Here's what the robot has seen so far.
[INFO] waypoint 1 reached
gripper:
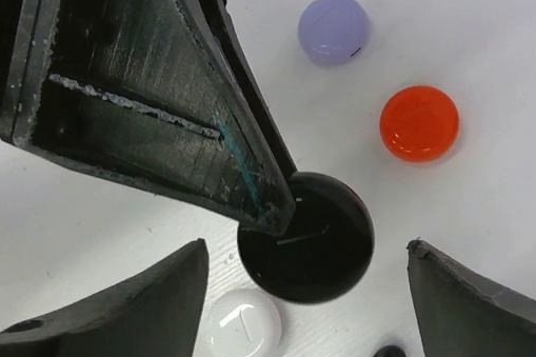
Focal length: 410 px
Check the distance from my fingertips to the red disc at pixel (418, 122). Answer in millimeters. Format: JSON {"answer_mm": 138}
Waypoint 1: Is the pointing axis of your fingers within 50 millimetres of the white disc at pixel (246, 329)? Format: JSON {"answer": false}
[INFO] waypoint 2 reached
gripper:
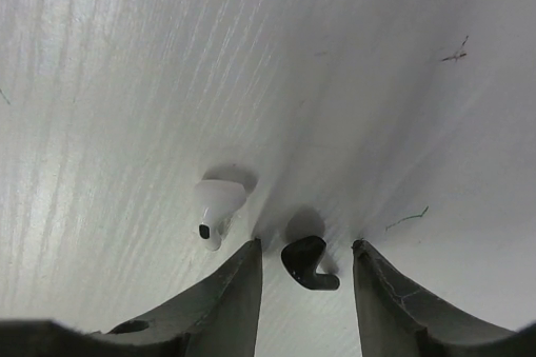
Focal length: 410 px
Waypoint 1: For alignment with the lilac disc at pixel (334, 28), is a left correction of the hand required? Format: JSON {"answer": false}
